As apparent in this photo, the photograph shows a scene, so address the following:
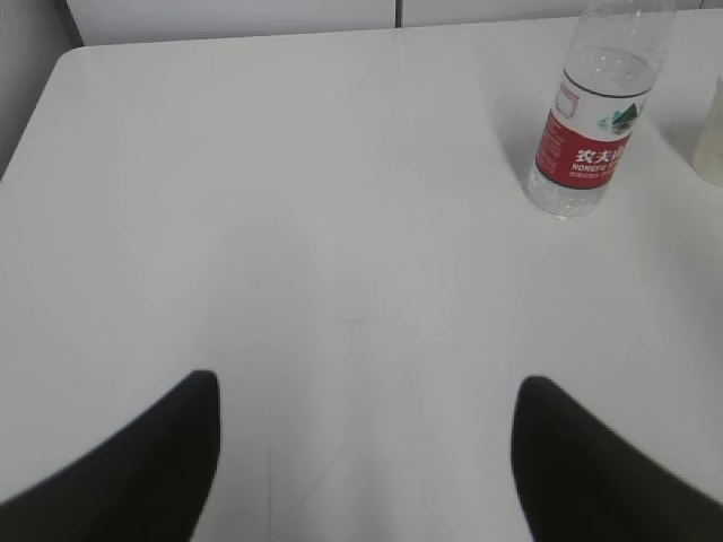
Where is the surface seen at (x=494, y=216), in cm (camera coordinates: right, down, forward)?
(10.2, -3.1, 43.7)

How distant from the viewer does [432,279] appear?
0.396 metres

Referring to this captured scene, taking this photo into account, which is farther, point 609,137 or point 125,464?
point 609,137

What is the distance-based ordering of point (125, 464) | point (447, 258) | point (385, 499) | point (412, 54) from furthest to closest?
point (412, 54) > point (447, 258) > point (385, 499) > point (125, 464)

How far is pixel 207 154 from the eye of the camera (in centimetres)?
49.4

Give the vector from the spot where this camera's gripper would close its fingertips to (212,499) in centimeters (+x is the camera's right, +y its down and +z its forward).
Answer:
(-8.4, 9.9, 18.0)

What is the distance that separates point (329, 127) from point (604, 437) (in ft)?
1.507

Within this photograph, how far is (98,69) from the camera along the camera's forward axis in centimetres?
59.2

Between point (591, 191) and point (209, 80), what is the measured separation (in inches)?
15.36

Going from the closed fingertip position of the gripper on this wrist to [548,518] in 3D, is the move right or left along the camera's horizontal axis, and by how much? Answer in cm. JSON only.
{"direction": "right", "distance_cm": 3.1}

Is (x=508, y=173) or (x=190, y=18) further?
(x=190, y=18)

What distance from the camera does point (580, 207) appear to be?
421 millimetres

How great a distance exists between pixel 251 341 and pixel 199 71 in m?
0.349

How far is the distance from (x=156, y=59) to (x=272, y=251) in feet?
1.054

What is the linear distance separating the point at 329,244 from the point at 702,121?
0.368 meters

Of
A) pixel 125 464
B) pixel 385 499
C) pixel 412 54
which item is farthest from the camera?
pixel 412 54

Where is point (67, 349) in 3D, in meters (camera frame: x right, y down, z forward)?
(-0.194, 0.061, 0.364)

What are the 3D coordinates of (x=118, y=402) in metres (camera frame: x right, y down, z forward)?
(-0.150, 0.089, 0.339)

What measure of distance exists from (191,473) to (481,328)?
290 mm

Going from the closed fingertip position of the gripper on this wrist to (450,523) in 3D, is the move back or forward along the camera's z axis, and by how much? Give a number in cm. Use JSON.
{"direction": "forward", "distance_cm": 17.0}

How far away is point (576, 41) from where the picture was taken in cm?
35.1

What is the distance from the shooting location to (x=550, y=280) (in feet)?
1.291

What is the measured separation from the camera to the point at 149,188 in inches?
18.34

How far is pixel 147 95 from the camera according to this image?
558mm

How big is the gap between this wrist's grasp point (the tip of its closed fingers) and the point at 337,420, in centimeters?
21.8

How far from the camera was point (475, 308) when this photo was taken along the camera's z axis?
37.9 centimetres

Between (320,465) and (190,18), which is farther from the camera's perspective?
(190,18)
